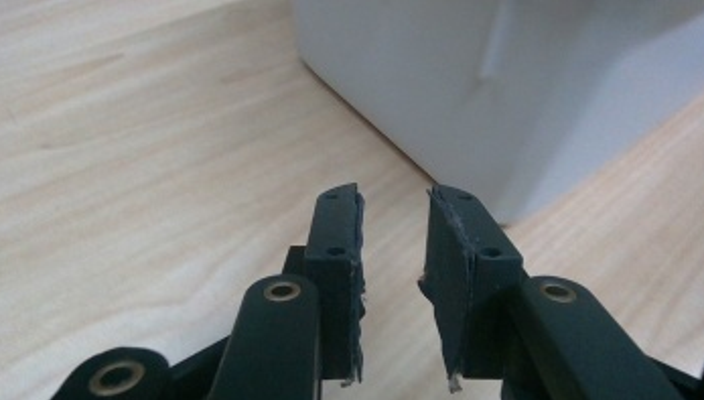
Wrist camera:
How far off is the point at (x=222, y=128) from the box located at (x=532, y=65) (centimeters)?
approx 14.6 centimeters
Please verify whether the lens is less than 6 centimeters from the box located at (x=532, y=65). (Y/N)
N
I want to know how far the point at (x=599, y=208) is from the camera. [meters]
Around 0.196 meters.
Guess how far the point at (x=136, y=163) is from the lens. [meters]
Estimated at 0.201 meters.
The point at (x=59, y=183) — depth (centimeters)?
It's 19.1 centimeters away.
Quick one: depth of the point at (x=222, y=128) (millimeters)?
The camera is 217 millimeters from the point at (x=222, y=128).
